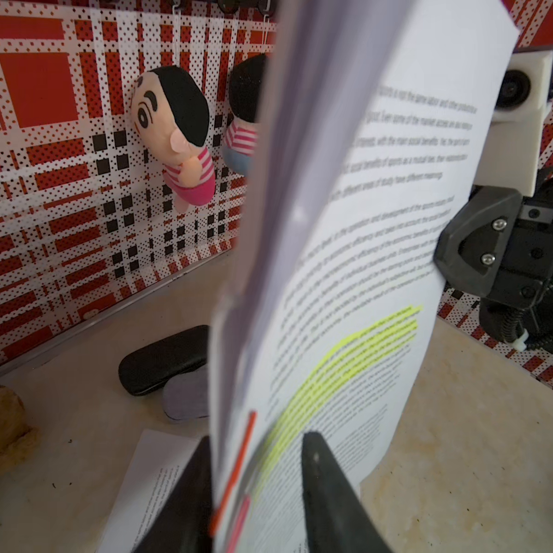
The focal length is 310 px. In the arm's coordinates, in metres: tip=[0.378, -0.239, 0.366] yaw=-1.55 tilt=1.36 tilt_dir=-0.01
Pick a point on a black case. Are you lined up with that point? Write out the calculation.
Black case: pixel (173, 355)
Spot straight below the gripper: (259, 449)
Gap right in the picture ~ -0.095 m
Gap up in the picture ~ 0.257 m
Picture right, in the arm's axes = (cos(yaw), sin(yaw)) = (cos(-1.55), sin(-1.55)) = (0.021, -1.000)
Picture up, in the arm's axes = (-sin(yaw), cos(yaw)) = (1.000, 0.021)
Move = gap right * picture right + gap up * picture up = -0.095 * (0.021, -1.000) + 0.257 * (1.000, 0.021) = (0.255, 0.100) m
Goal = tip + move = (0.378, -0.239) + (0.255, 0.100) = (0.633, -0.139) m
Length of the move = sqrt(0.255**2 + 0.100**2) = 0.274 m
Lined up (within 0.02 m)? 0.274 >= 0.02, so no
